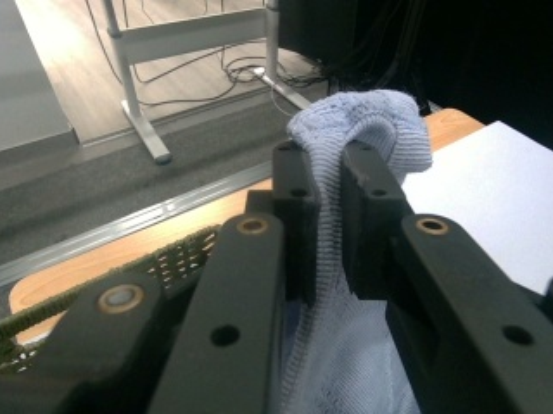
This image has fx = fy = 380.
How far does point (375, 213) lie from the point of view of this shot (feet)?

0.3

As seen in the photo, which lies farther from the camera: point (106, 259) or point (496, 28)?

point (496, 28)

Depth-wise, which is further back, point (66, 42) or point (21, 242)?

point (66, 42)

